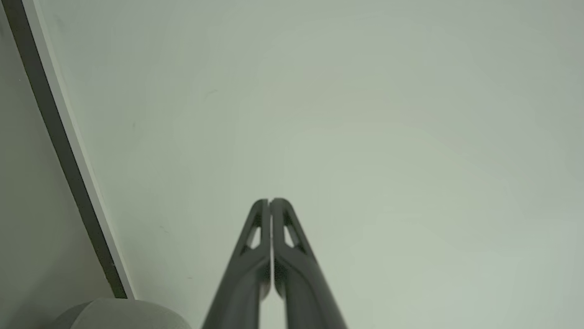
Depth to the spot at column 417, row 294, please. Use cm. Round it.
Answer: Roughly 93cm
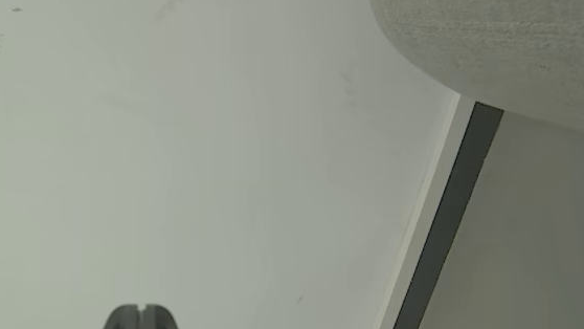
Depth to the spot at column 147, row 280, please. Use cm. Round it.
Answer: Roughly 67cm
